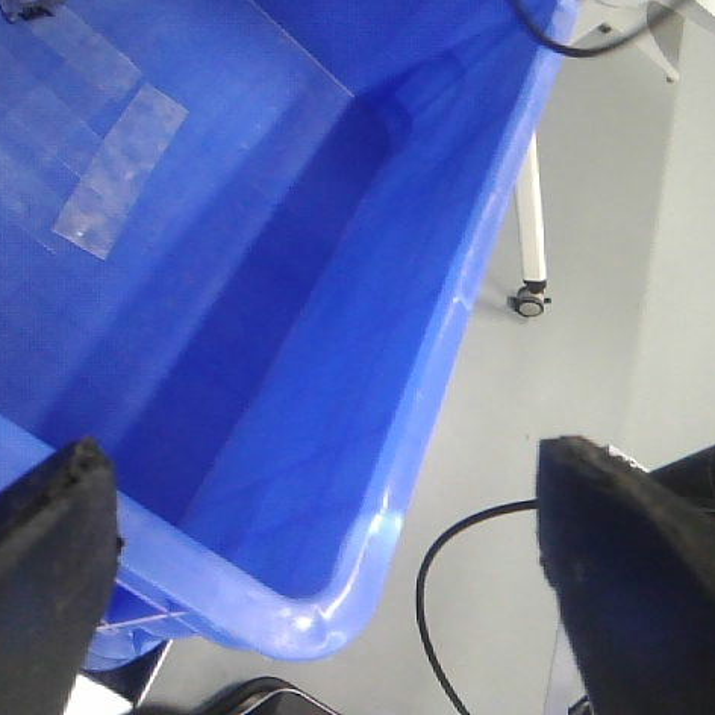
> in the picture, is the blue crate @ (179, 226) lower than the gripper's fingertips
No.
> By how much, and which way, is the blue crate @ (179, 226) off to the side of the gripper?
8 cm to the left.
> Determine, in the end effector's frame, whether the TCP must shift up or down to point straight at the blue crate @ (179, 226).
Down.
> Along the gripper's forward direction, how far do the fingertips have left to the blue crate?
33 cm.
